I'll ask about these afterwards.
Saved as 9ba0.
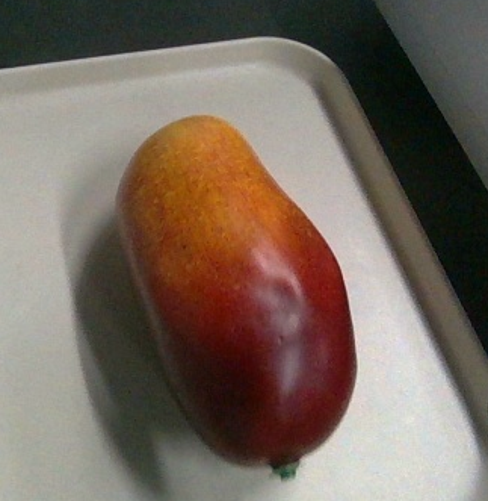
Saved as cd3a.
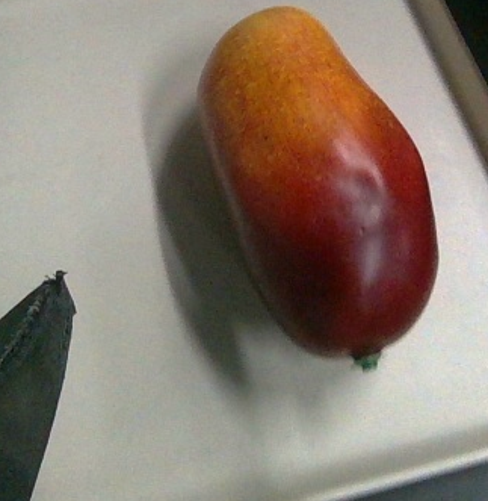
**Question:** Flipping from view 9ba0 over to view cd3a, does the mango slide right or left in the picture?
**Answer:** Right

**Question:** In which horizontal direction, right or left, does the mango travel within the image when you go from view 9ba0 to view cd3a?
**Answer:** Right

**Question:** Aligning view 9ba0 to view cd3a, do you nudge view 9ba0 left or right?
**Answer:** Right

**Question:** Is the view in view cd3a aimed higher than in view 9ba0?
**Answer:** No

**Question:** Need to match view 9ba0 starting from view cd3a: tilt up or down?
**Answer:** Up

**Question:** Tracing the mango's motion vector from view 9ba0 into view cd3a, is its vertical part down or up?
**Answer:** Up

